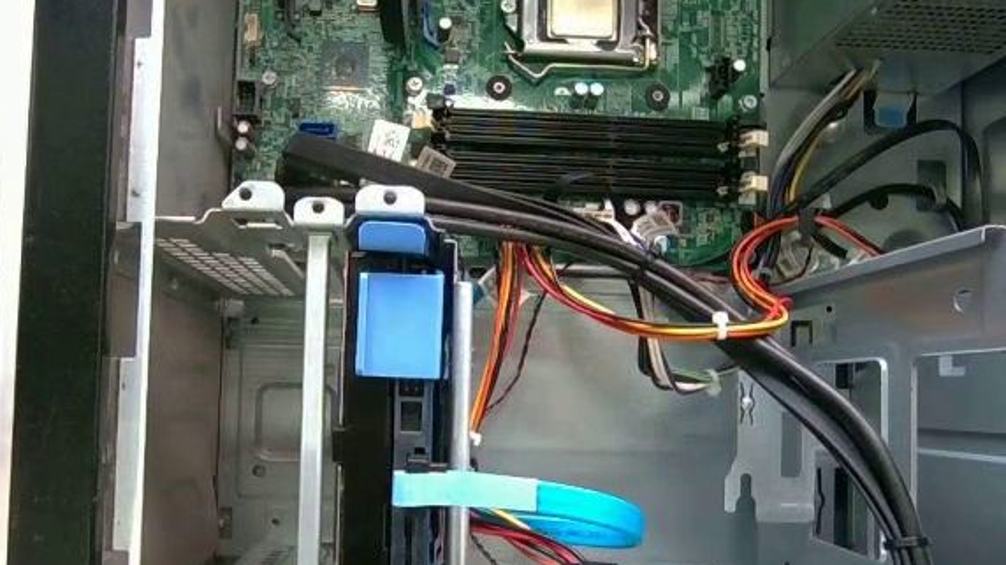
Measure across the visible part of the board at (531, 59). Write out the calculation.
Actual size ~ 24.5 cm
Edges: (238, 59), (760, 59)
Apparent size = 760 - 238 = 522 px
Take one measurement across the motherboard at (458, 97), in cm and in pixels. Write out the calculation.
Actual size ~ 24.2 cm
Edges: (236, 94), (760, 102)
Apparent size = sqrt((760 - 236)**2 + (102 - 94)**2) = 524 px
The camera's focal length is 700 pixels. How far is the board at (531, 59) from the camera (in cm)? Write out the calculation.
Distance = focal length * actual size / apparent size = 700 * 24.5 / 522 = 32.9 cm
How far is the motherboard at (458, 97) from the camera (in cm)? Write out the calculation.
Distance = focal length * actual size / apparent size = 700 * 24.2 / 524 = 32.3 cm
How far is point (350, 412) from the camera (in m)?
0.18
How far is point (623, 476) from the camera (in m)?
0.33
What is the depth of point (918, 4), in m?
0.27
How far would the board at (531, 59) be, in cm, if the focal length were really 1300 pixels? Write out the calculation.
Distance = focal length * actual size / apparent size = 1300 * 24.5 / 522 = 61.0 cm
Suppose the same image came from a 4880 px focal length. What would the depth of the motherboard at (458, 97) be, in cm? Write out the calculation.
Distance = focal length * actual size / apparent size = 4880 * 24.2 / 524 = 225.4 cm
